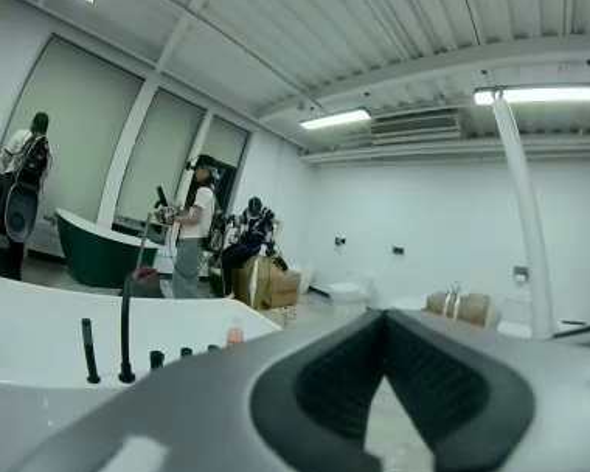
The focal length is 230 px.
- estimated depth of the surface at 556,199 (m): 1.57
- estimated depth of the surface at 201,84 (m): 2.98
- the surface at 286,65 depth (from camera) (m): 2.31
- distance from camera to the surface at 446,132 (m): 2.19
